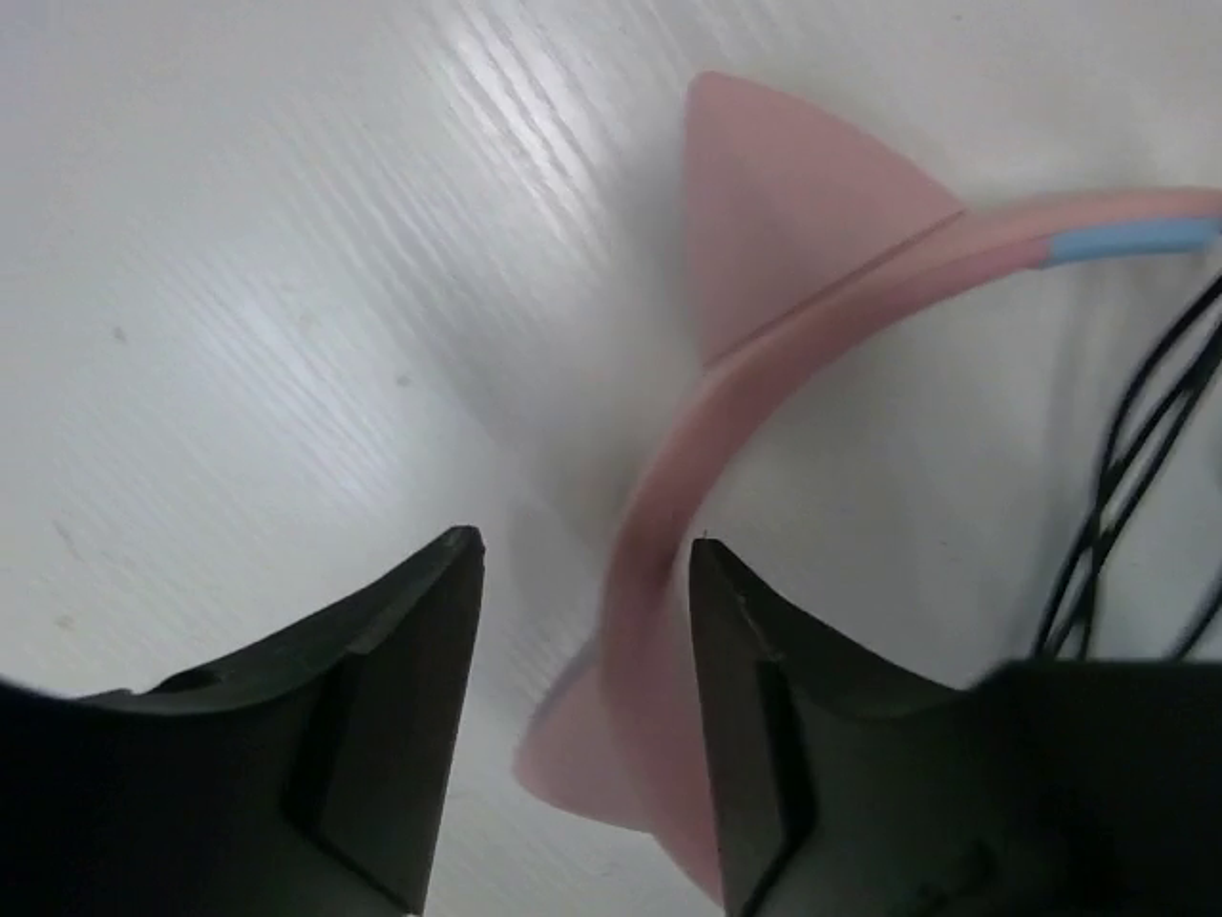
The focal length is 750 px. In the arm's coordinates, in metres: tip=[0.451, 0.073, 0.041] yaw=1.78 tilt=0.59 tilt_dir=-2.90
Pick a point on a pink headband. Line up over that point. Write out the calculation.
Pink headband: pixel (802, 325)
Going straight down, the gripper lands at: (588, 506)
Offset right in the picture ≈ 0.043 m
Offset up in the picture ≈ 0.043 m
Picture right, in the arm's axes = (cos(yaw), sin(yaw)) = (cos(1.78), sin(1.78)) = (-0.208, 0.978)
Picture up, in the arm's axes = (-sin(yaw), cos(yaw)) = (-0.978, -0.208)
Move = offset right * picture right + offset up * picture up = 0.043 * (-0.208, 0.978) + 0.043 * (-0.978, -0.208) = (-0.051, 0.033) m
New position = tip + move = (0.451, 0.073) + (-0.051, 0.033) = (0.400, 0.106) m
Distance to move = sqrt((-0.051)^2 + 0.033^2) = 0.061 m
Lined up already (within 0.02 m)? 0.061 >= 0.02, so no
